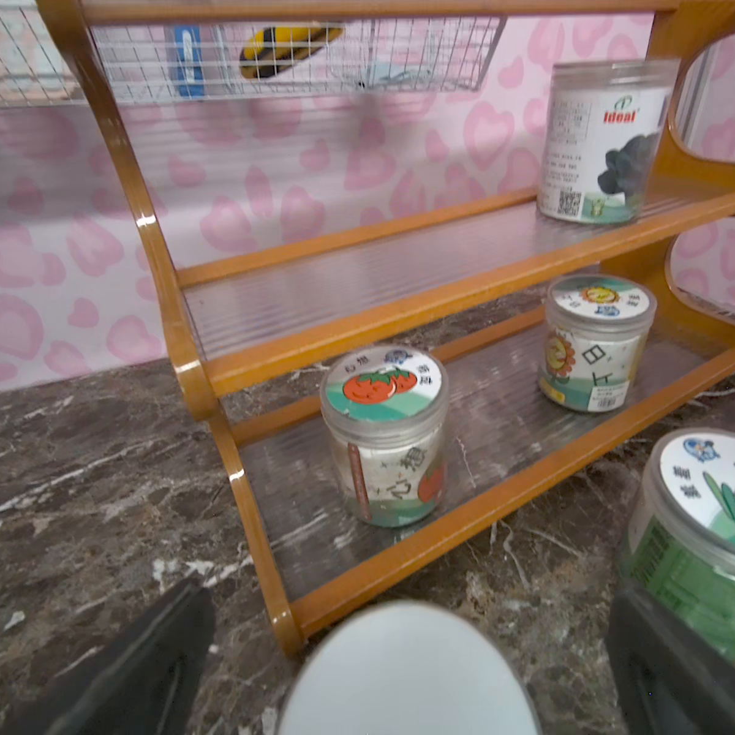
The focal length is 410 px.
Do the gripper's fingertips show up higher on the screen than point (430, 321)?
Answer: Nope.
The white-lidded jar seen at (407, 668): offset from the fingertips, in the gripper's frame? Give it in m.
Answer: Move 0.001 m right, 0.065 m down and 0.021 m forward.
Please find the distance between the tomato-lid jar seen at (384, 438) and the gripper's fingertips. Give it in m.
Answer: 0.143 m from the fingertips.
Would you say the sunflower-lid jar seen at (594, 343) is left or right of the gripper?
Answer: Right, no doubt.
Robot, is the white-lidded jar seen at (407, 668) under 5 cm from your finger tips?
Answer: nope
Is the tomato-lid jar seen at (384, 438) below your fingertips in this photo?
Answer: Nope.
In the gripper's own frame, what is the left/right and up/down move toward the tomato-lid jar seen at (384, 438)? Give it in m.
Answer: The sideways and vertical offset from the gripper's axis to the tomato-lid jar seen at (384, 438) is 0.012 m left and 0.054 m down.
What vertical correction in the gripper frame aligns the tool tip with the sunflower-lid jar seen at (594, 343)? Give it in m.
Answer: It's 0.046 m down.
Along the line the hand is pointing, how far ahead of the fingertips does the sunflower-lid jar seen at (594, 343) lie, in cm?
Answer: Roughly 23.9 cm.
